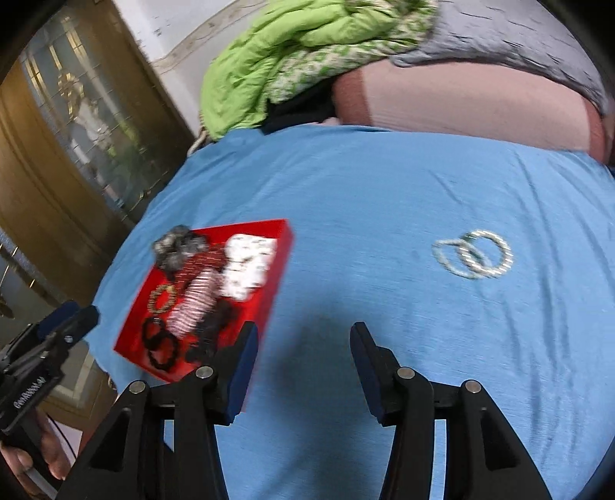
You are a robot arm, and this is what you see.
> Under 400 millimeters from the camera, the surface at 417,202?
yes
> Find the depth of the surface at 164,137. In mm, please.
~908 millimeters
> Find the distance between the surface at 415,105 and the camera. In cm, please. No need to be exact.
~40 centimeters
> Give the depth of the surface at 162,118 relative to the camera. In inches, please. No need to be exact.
~34 inches
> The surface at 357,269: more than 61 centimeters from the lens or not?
no
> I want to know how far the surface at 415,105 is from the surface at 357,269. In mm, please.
~443 millimeters
